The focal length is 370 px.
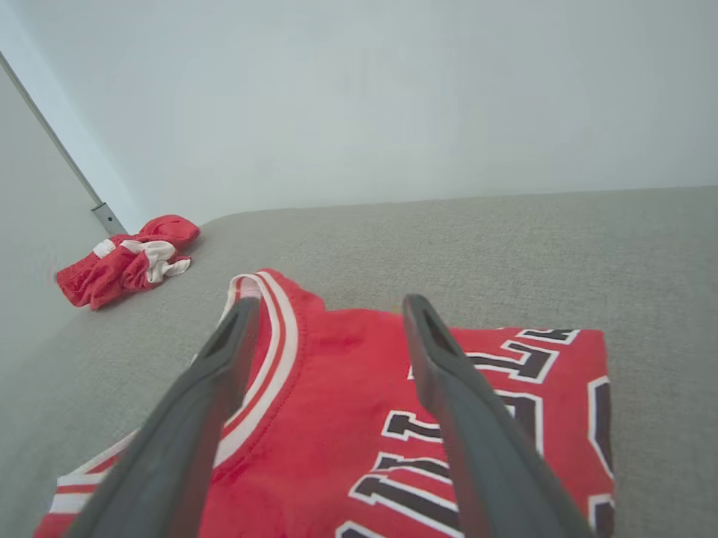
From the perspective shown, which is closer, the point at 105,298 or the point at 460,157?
the point at 105,298

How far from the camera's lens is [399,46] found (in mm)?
495

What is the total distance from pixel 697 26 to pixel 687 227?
25.2 cm

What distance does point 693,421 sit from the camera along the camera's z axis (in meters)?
0.143

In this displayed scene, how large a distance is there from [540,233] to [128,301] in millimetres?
441

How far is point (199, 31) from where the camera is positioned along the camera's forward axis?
0.628 metres

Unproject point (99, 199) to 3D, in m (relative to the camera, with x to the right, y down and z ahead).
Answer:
(-0.719, -0.193, 0.991)

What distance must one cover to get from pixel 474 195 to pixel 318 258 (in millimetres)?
302

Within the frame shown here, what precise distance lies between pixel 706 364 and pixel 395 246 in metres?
0.219

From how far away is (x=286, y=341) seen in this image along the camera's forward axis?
205mm

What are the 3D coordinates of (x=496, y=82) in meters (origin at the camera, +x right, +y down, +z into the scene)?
(0.166, -0.226, 0.463)

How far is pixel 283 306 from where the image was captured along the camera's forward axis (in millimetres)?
227

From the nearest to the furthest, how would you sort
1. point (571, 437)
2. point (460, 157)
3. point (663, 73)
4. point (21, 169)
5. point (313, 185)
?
point (571, 437) → point (663, 73) → point (460, 157) → point (313, 185) → point (21, 169)

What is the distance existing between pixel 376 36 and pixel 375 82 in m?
0.055

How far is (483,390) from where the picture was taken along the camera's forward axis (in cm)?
7.5

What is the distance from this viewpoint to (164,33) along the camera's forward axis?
0.667m

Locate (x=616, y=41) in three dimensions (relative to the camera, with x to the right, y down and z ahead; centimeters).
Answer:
(26.4, -23.3, 38.9)

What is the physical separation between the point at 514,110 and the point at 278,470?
0.482 meters

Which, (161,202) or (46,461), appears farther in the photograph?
(161,202)

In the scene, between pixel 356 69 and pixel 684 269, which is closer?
pixel 684 269

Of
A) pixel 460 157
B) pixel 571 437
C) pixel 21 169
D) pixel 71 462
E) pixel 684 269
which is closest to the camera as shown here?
pixel 571 437

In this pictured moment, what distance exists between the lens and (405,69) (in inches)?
19.91

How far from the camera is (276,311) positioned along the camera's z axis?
0.224m
